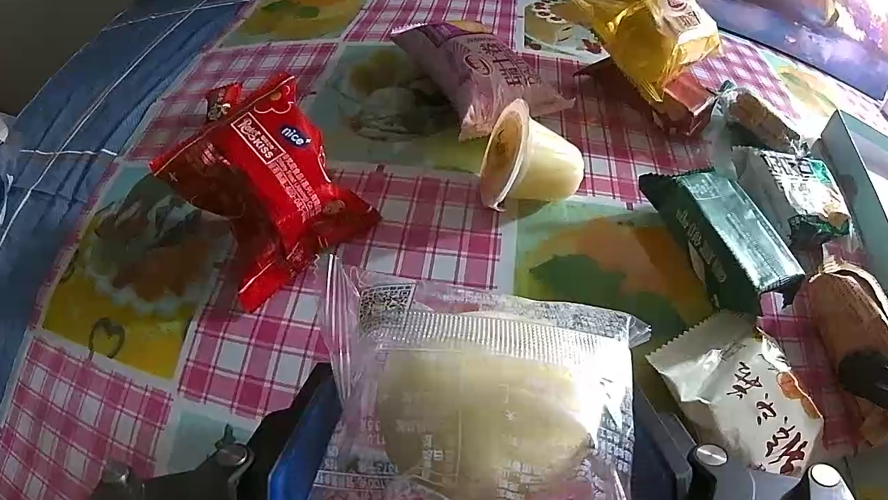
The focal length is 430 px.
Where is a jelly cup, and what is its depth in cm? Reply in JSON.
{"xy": [532, 163], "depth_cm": 17.0}
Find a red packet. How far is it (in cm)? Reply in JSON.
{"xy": [260, 177], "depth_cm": 14.5}
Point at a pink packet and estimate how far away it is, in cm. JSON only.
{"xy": [483, 72], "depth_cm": 19.9}
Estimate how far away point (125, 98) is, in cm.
25.3
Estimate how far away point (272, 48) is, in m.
0.276
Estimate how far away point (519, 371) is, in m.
0.098
